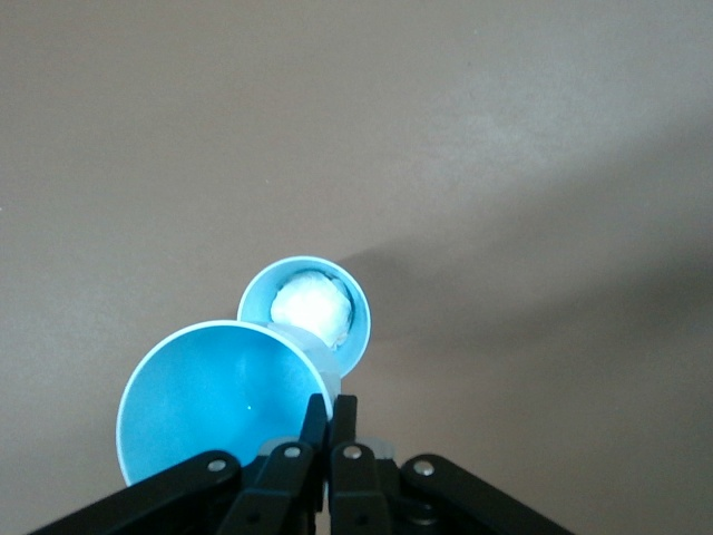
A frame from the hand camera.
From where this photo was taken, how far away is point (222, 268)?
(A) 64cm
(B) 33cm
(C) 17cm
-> (B)
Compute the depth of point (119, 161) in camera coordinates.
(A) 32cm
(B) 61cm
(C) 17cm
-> (A)
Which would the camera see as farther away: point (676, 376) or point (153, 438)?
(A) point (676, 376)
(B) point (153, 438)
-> (A)
